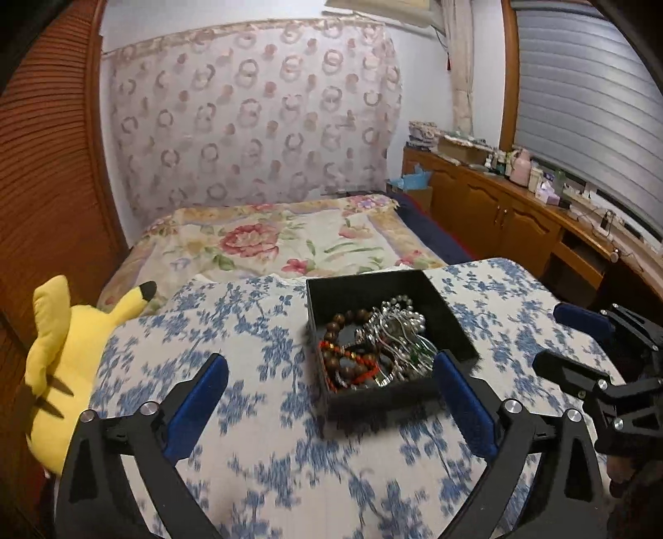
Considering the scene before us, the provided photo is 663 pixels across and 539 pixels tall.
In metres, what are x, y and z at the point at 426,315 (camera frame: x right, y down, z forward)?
(0.104, 0.037, 0.263)

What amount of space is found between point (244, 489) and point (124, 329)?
0.26 metres

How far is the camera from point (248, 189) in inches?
72.34

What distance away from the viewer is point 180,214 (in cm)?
109.9

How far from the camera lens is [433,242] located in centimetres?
102.4

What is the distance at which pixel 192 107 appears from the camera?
4.304 ft

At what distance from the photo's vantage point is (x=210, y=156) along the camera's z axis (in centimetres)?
158.6

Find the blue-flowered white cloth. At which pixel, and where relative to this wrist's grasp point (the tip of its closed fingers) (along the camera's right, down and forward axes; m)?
[257,340], offset (-0.080, 0.028, 0.132)

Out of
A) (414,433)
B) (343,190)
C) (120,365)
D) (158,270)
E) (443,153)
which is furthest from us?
(343,190)

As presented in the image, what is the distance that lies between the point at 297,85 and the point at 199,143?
0.84 m

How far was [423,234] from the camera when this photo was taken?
42.73 inches

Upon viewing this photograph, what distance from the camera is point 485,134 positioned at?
1.51m

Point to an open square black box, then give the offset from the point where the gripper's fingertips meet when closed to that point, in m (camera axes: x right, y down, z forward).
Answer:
(445, 321), offset (0.111, 0.003, 0.098)

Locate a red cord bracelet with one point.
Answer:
(364,377)

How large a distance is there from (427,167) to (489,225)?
2.418 ft

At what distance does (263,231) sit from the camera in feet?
3.51

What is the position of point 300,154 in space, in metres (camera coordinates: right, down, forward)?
(-0.237, -0.992, 1.800)

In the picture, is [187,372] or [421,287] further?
[421,287]

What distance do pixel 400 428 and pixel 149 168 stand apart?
7.102ft

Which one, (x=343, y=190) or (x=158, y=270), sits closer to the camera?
(x=158, y=270)
